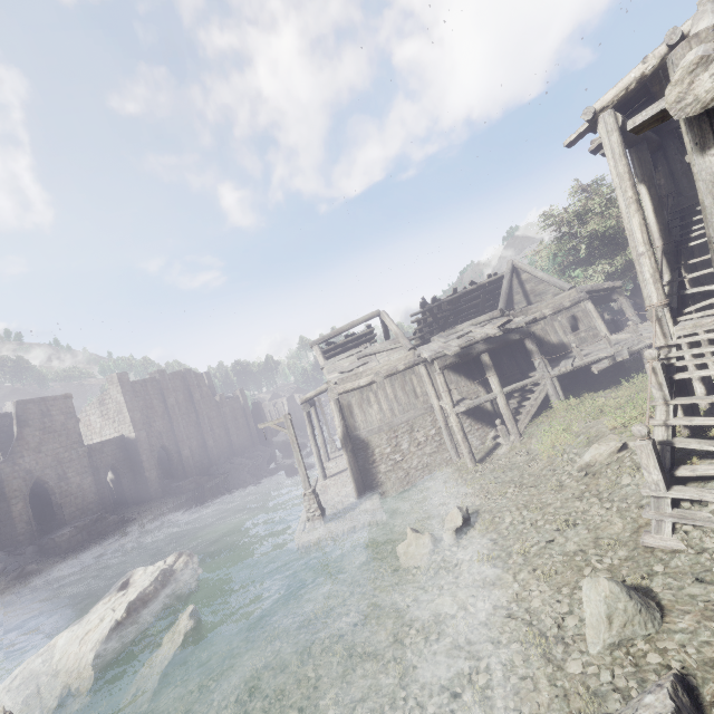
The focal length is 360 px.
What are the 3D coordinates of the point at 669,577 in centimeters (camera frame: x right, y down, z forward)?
(514, 362, 587)

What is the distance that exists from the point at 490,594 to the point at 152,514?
31.1 meters

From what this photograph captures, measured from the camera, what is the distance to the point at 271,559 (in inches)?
622

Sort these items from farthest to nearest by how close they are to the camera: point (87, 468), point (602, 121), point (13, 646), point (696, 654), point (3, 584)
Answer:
point (87, 468), point (3, 584), point (13, 646), point (602, 121), point (696, 654)

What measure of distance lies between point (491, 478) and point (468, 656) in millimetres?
8176

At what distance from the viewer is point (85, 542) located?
25.1 meters

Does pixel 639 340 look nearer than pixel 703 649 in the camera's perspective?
No

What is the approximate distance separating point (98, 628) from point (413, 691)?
34.9 feet

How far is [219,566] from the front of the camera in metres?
17.1

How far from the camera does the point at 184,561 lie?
15297 millimetres

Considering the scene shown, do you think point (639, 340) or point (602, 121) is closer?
point (602, 121)

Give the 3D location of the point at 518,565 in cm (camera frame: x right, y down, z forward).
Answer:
(370, 478, 820)

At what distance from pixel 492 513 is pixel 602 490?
3.20 meters

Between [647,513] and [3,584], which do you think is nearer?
[647,513]

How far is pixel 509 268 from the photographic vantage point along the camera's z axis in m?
22.9

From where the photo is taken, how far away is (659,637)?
510 centimetres

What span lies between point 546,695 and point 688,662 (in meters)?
1.93

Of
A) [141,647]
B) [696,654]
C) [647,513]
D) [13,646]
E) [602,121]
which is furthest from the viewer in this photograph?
[13,646]

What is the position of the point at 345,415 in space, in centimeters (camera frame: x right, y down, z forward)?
(-60, 300, 1828)

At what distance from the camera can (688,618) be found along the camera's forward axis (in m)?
5.11

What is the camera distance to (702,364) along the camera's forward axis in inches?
408

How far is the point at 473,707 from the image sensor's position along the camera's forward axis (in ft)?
18.1

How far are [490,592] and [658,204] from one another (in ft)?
37.7
